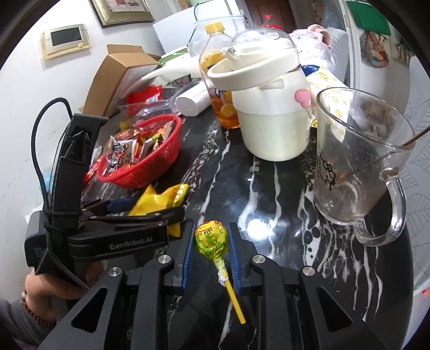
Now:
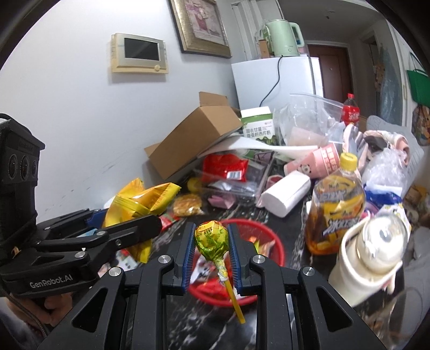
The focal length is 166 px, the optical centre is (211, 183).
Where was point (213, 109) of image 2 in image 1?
[123, 55]
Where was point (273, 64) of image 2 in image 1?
[191, 12]
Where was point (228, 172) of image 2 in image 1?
[147, 99]
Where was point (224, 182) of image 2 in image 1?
[145, 109]
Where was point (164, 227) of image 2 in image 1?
[101, 162]
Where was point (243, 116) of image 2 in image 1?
[162, 58]
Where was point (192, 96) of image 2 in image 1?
hidden
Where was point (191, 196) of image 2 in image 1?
[122, 131]
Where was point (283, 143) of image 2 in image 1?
hidden
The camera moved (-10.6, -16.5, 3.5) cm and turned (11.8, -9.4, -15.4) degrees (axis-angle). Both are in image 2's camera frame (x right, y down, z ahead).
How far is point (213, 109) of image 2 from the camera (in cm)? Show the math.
Match in image 1: (123, 55)
Lens distortion: too large to triangulate
Depth ≈ 40.1 cm
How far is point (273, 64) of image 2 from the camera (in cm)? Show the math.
Match in image 1: (191, 12)
Lens distortion: too large to triangulate
Depth ≈ 66.9 cm
